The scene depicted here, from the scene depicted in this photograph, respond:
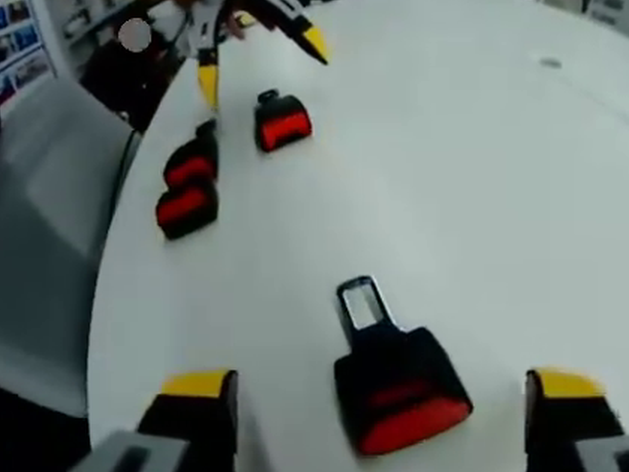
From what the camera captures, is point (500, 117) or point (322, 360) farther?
point (500, 117)

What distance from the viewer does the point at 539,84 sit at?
10.79 inches

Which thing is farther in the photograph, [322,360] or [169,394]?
[322,360]

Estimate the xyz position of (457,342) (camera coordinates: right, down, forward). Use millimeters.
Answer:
(68, 53, 136)

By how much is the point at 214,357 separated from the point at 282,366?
43 millimetres

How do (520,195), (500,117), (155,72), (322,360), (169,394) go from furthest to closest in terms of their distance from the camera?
1. (155,72)
2. (500,117)
3. (520,195)
4. (322,360)
5. (169,394)

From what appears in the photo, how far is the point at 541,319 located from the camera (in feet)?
0.416

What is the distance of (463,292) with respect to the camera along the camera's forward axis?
0.496 feet

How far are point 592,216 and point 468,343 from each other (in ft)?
0.433

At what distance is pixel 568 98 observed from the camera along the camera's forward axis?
0.246m

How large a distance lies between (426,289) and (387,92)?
0.248 m

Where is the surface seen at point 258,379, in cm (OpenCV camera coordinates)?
(-3.2, 7.5, 15.2)

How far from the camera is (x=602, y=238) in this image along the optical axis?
0.456 feet

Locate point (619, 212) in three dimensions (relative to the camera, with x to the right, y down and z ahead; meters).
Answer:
(0.214, -0.017, 0.145)

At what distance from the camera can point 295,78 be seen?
412 millimetres

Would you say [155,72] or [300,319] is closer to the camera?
[300,319]

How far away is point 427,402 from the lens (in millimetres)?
97

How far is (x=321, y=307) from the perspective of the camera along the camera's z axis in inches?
6.69

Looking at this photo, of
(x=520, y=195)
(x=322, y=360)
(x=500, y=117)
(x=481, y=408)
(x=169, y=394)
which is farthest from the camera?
(x=500, y=117)

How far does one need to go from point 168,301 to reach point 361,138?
205 mm

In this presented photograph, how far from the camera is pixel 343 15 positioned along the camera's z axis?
70.3cm

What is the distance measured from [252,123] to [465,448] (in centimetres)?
35.4

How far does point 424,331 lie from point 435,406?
3.4 centimetres
